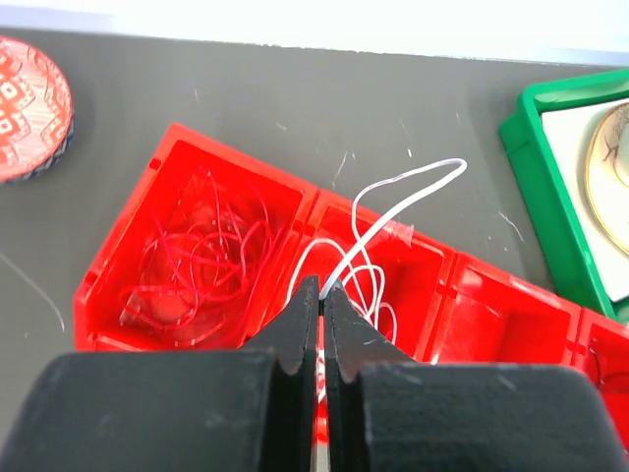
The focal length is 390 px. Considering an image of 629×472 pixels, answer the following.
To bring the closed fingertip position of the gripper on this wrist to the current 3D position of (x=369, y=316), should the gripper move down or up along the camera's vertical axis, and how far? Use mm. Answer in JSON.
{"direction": "down", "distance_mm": 54}

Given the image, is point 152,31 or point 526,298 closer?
point 526,298

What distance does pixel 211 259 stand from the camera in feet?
1.110

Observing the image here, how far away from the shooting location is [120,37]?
1.220ft

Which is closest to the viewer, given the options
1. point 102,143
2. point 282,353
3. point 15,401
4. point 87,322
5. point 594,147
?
point 282,353

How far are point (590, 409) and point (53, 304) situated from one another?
37.6 centimetres

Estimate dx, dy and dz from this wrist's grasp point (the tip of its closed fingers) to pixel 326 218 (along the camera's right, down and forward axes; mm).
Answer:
(5, -34, 166)

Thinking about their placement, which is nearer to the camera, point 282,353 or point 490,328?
point 282,353

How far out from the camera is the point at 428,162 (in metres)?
0.408

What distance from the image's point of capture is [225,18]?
1.303 ft

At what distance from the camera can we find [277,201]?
0.314 m

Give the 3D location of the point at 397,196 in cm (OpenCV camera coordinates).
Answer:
(8.0, -4.1, 39.3)

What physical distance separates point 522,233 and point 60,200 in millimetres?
454

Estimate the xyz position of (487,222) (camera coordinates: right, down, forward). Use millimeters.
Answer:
(179, -15, 407)

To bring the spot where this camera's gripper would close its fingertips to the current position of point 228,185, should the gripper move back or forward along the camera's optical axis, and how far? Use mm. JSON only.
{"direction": "forward", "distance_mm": 173}

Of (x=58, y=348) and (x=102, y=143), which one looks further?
(x=102, y=143)

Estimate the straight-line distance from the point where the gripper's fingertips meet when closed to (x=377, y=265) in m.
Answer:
0.224

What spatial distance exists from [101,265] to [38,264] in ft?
0.360

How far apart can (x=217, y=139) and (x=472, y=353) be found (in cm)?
32.3

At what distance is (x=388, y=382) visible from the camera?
0.032m

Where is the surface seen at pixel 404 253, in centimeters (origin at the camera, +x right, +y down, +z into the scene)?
(7.2, 1.4, 32.6)

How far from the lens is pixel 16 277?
31.3 cm

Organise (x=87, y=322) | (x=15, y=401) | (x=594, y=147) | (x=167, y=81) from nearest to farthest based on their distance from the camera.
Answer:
(x=87, y=322) → (x=15, y=401) → (x=167, y=81) → (x=594, y=147)

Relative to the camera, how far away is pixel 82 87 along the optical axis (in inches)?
13.98

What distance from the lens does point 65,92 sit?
11.60 inches

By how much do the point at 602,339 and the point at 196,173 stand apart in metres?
0.392

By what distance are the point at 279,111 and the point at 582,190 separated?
33.3 centimetres
